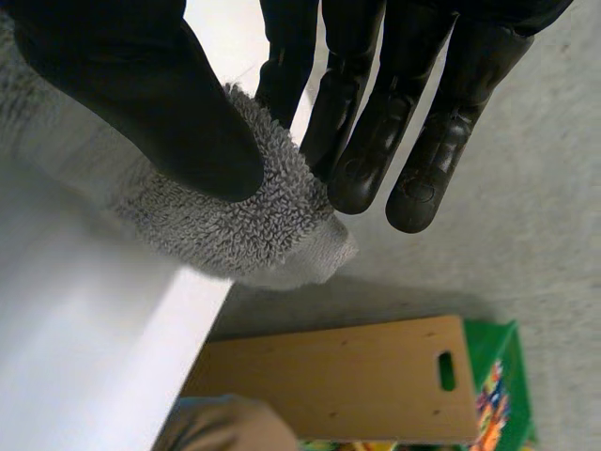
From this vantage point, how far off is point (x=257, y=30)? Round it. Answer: around 54 centimeters
